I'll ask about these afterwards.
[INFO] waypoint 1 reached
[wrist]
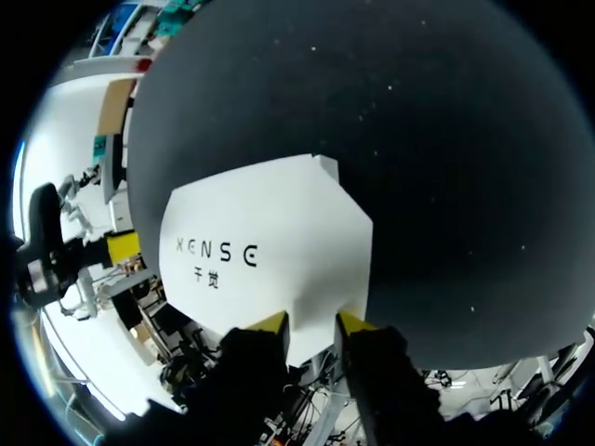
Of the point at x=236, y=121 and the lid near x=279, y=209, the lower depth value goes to the lid near x=279, y=209.
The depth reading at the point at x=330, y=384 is 883 mm.
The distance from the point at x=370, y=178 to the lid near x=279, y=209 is 72 mm.
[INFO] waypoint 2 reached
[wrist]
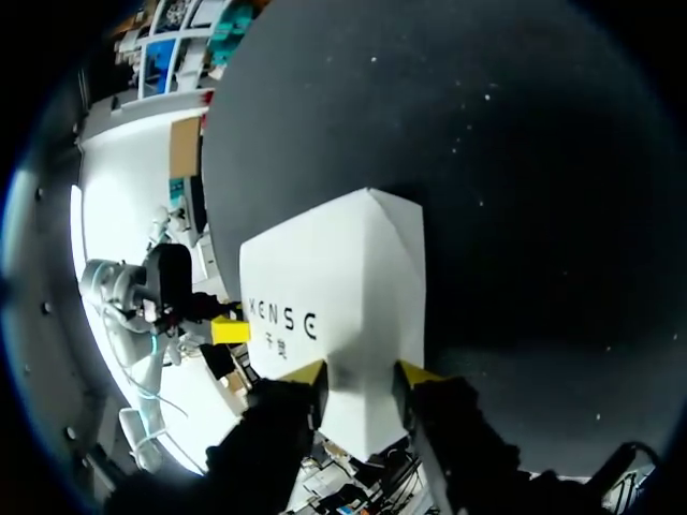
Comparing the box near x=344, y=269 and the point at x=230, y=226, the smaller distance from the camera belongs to the box near x=344, y=269.
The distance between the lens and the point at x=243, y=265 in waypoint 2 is 209 mm.
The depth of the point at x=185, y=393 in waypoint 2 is 2195 mm.
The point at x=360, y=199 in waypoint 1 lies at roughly 147 mm from the camera.
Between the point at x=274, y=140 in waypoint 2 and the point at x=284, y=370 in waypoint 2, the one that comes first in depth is the point at x=284, y=370 in waypoint 2.
